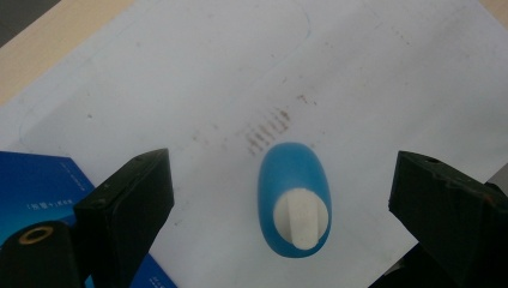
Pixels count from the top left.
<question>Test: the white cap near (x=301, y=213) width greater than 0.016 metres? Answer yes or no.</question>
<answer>Yes</answer>
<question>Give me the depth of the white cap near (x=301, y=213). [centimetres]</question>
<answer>Approx. 14.9 centimetres</answer>
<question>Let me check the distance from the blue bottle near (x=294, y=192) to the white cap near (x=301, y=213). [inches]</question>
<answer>Approx. 0.6 inches</answer>
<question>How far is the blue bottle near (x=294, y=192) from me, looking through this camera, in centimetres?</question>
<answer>Approx. 15.9 centimetres</answer>
